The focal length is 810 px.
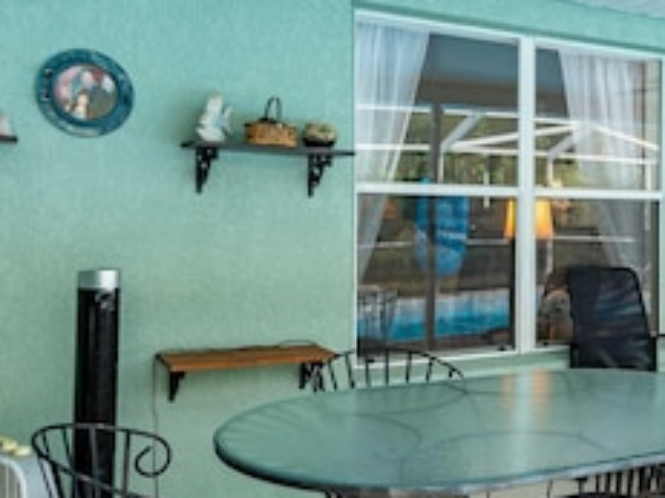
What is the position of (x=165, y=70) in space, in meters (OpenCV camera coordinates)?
(-0.62, -0.70, 3.32)

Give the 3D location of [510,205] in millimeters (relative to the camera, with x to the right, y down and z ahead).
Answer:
(935, -225, 4058)

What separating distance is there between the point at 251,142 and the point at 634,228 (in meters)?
2.31

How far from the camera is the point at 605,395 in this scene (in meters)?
2.47

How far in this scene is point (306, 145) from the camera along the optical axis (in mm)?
3390

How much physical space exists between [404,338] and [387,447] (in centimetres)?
188

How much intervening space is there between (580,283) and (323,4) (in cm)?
183

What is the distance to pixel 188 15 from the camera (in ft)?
10.9

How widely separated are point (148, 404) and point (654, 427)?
200 centimetres

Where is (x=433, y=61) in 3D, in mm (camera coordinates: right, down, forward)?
(508, -913, 3878)

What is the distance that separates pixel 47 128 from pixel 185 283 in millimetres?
759

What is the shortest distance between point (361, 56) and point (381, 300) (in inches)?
44.8

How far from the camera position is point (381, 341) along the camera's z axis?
3822mm

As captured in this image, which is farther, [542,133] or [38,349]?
[542,133]

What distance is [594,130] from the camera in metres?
4.21

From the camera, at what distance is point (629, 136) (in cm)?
430

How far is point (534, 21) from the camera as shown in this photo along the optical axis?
3.90 m

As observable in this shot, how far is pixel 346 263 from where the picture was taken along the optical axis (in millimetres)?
3620

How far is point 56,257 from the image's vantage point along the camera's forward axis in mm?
3206

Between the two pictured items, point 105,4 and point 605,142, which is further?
point 605,142

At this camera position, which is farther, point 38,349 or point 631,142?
point 631,142
